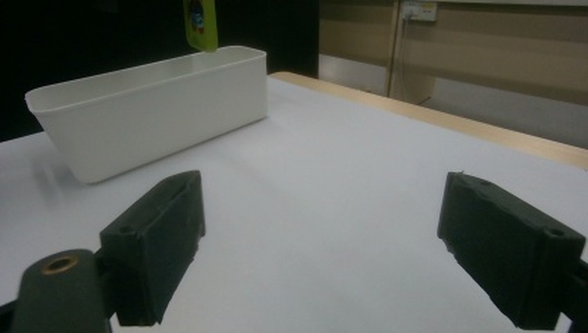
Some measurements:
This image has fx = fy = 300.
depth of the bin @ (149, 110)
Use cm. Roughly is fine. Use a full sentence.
Relative to the camera, the bin @ (149, 110) sits at a depth of 34 centimetres.

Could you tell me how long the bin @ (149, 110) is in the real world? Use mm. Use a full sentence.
The length of the bin @ (149, 110) is about 257 millimetres.

